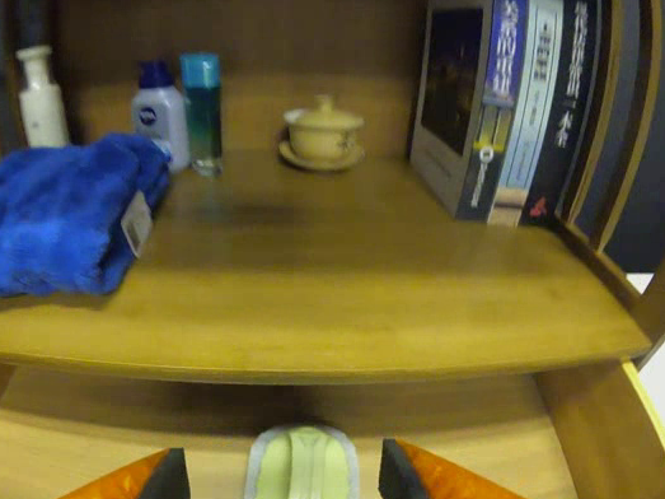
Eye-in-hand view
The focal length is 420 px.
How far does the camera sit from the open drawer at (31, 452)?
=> Around 0.233 metres
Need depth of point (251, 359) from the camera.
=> Around 0.213 metres
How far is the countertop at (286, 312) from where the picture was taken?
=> Around 0.248 metres
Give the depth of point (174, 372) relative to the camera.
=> Around 0.203 metres
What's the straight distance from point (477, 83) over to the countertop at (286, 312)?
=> Around 0.267 metres
